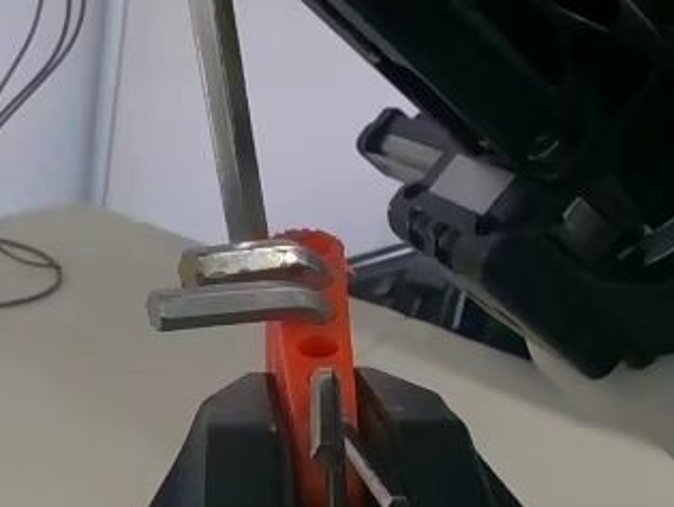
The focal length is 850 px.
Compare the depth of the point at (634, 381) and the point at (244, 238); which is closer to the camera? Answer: The point at (244, 238).
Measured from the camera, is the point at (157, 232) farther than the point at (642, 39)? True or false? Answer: true
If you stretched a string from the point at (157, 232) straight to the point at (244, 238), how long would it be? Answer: About 30 inches apart.
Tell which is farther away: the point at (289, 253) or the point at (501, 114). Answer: The point at (501, 114) lies farther out.
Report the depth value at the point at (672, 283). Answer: The depth is 5 inches.
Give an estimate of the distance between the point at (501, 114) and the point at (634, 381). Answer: About 2 inches apart.
